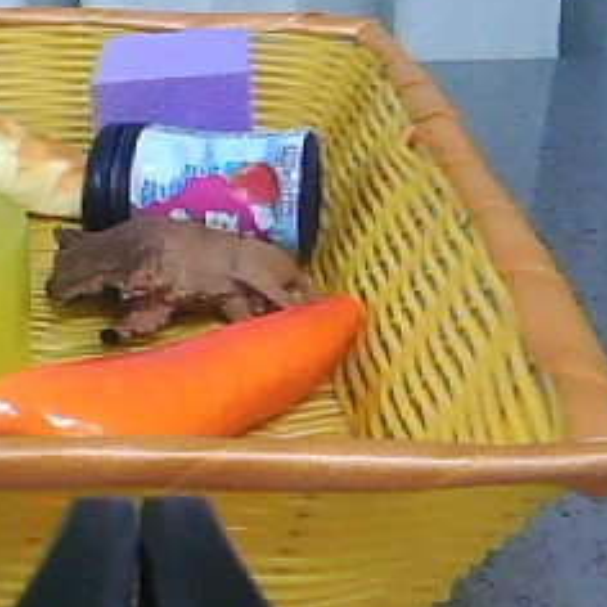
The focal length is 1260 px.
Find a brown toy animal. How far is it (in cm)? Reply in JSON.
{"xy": [163, 266], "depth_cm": 39.3}
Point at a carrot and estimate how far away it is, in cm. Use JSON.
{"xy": [214, 381], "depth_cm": 31.4}
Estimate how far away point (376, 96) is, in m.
0.479
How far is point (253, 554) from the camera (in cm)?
22.8
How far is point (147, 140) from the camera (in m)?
0.442
